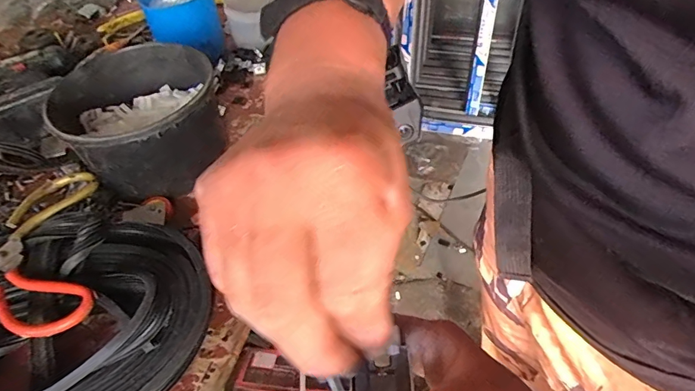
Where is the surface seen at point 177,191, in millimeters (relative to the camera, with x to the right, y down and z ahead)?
(-196, -5, 507)

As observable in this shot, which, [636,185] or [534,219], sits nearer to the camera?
[636,185]

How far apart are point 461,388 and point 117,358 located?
1.033 feet

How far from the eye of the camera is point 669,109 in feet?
0.648

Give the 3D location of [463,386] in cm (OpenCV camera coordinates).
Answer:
(3.9, 6.5, 15.0)

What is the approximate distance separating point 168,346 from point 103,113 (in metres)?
0.303

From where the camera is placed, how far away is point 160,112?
0.532m

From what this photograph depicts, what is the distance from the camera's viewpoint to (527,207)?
12.36 inches

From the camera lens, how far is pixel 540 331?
1.424 ft

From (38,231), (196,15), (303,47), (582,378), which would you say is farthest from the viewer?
(196,15)

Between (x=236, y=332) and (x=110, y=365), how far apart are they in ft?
0.343

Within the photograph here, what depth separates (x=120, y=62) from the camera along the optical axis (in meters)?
0.536

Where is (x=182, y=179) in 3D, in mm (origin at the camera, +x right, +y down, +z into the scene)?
(-187, -18, 498)

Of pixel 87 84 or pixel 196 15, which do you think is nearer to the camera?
pixel 87 84

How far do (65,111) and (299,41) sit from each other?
1.236 feet

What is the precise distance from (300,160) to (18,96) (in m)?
0.554

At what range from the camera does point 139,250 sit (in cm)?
44.3

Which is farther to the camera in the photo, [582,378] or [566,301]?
[582,378]

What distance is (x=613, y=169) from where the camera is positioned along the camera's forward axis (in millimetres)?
237

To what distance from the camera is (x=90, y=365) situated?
34.8 centimetres

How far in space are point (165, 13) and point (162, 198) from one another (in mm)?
289

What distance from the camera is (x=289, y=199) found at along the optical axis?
0.479 feet

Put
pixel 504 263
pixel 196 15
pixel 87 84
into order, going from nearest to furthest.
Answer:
pixel 504 263, pixel 87 84, pixel 196 15
